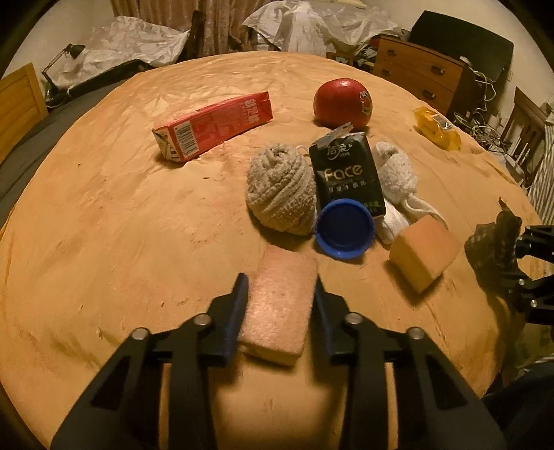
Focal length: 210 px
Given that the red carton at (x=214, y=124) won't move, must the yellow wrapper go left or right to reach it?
left
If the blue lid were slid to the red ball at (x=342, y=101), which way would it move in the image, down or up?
up
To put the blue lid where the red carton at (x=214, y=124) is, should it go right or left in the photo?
left
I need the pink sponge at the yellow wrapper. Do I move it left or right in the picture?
right
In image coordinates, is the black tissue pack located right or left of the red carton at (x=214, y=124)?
right
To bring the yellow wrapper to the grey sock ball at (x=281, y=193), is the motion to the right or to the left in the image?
left
